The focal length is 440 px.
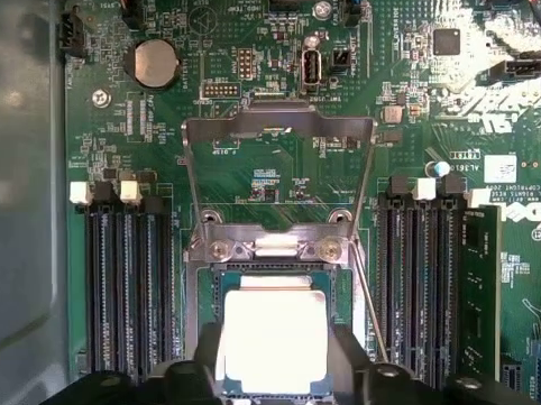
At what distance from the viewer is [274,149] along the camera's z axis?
18.9 centimetres

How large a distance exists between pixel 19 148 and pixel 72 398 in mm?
104

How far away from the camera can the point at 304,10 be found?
187 mm

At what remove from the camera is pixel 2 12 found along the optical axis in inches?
5.63

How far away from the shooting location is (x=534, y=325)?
0.635 ft

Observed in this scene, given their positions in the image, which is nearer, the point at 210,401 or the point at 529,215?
the point at 210,401

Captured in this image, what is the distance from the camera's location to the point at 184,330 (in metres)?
0.190

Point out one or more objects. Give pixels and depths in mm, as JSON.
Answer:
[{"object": "motherboard socket", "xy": [207, 283], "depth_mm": 188}, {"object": "hinged metal load plate", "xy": [278, 134], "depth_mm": 188}, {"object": "cpu", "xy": [274, 334], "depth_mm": 184}, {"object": "green motherboard", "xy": [446, 117], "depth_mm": 189}]

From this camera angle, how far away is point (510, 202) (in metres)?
0.191

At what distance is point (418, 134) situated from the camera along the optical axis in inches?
7.45

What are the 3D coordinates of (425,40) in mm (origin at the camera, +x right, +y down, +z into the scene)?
(65, -68, 188)

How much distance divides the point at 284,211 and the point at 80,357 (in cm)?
11.1

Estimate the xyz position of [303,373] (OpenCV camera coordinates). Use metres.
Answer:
(0.014, 0.071, 0.185)

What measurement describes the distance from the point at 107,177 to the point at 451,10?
16.2 cm

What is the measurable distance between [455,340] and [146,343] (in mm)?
131

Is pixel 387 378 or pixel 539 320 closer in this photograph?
pixel 387 378

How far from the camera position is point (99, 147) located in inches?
7.40
